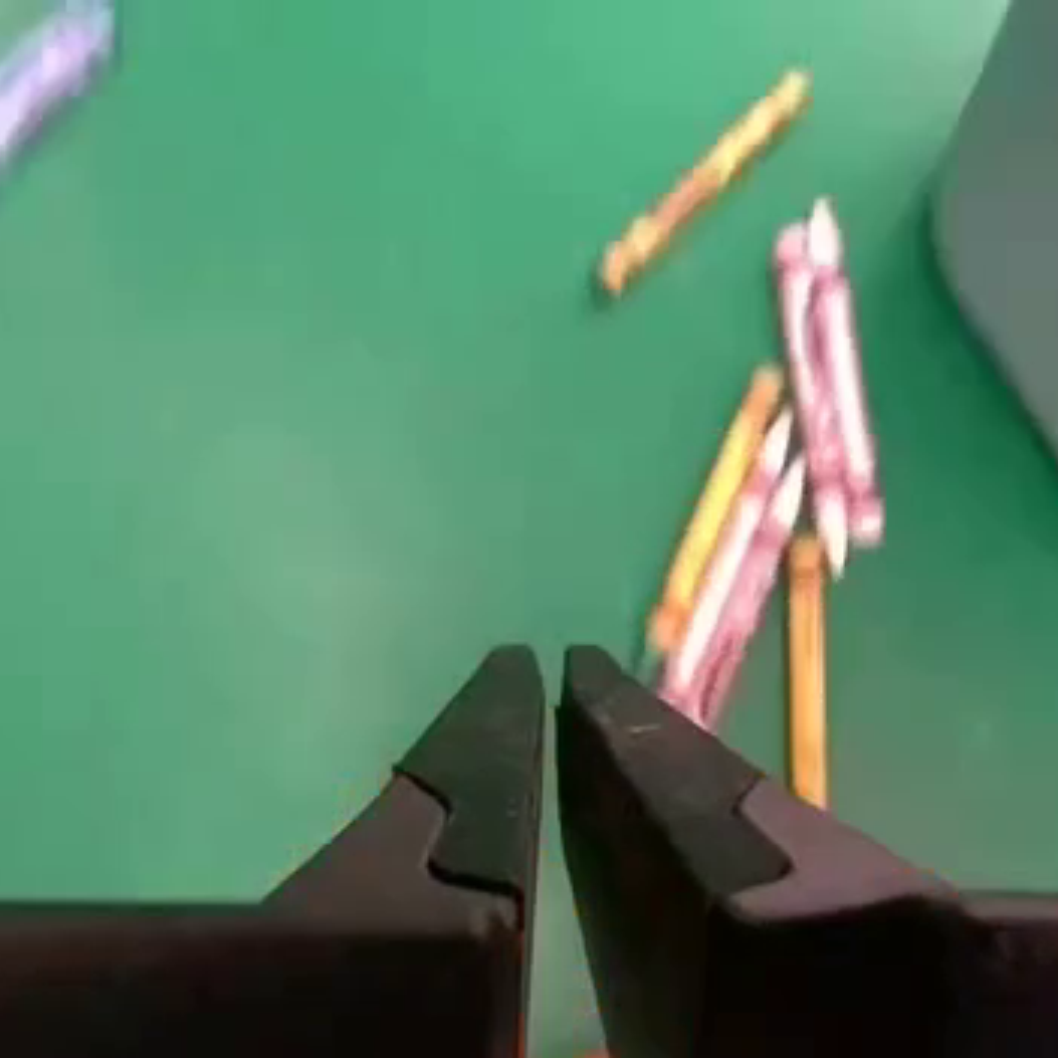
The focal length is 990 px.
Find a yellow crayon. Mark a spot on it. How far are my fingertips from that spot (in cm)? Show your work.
Where the fingertips would meet: pixel (561, 707), depth ≈ 10.9 cm
Yellow crayon: pixel (773, 110), depth ≈ 27.5 cm
Ahead = object depth - fingertip depth = 27.5 - 10.9 = 16.6 cm
Right of the fingertips ≈ 7.6 cm
Down from the fingertips ≈ -14.0 cm
Straight-line distance = √(ahead² + right² + down²) = √(16.6² + 7.6² + (-14.0)²) = 23.0 cm
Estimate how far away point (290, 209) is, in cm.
28.7
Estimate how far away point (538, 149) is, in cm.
28.4
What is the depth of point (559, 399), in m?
0.273
